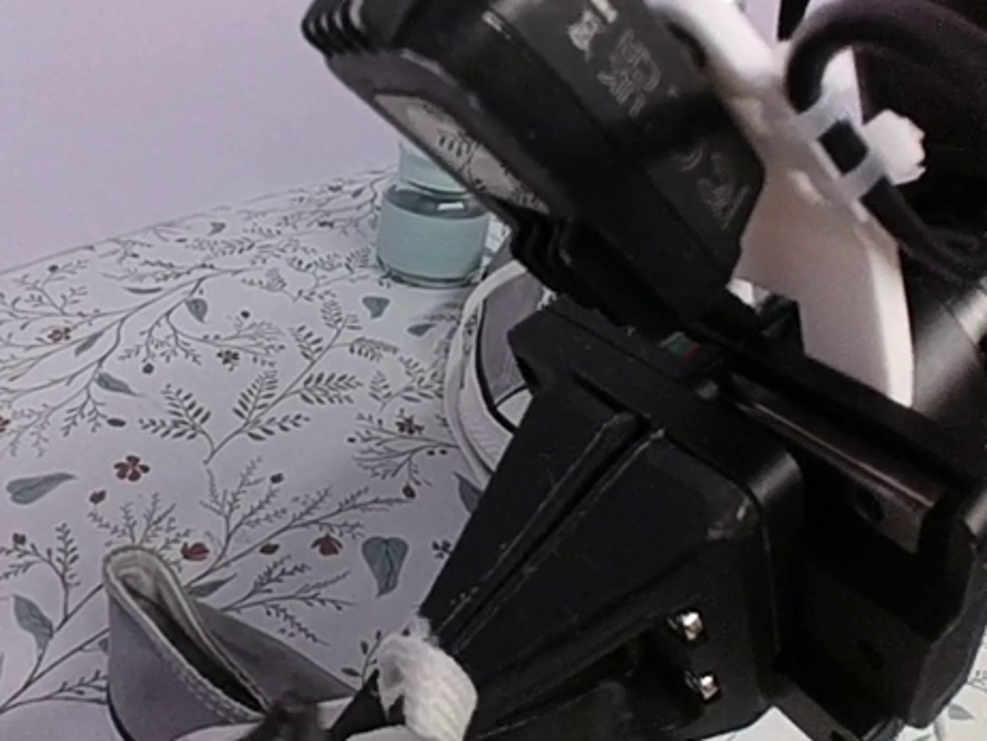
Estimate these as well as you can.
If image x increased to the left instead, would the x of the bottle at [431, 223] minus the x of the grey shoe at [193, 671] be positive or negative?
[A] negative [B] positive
A
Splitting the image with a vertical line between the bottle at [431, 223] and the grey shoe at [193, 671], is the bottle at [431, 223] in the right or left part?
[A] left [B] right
B
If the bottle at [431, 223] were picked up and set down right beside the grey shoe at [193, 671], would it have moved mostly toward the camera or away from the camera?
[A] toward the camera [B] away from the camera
A
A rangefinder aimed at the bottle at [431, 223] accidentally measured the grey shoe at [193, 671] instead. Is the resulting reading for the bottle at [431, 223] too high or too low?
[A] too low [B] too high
A
